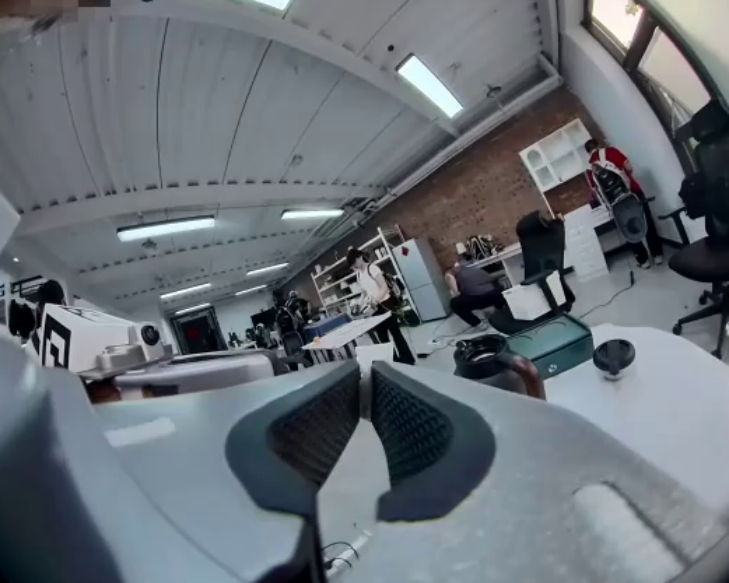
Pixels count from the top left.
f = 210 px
Operator: distance camera the jug near (498,362)
No need to be exact.
Robot: 29 cm
Operator: Which one is more in the foreground, the spot at (458,151) or the spot at (556,203)?
Robot: the spot at (556,203)
Operator: If you stretched a string from the spot at (519,222) straight to the jug near (498,362), how long would it be? No need to be exact.
Robot: 168 cm
Operator: Camera-to-spot at (447,305) range? No need to be exact.
Robot: 361 cm
Operator: Please report the distance between the lens and the spot at (256,238). No need to be exact.
Robot: 403 cm
Operator: Length of the straight line joining the spot at (462,150) and the spot at (447,305)? No need to be exact.
Robot: 264 cm
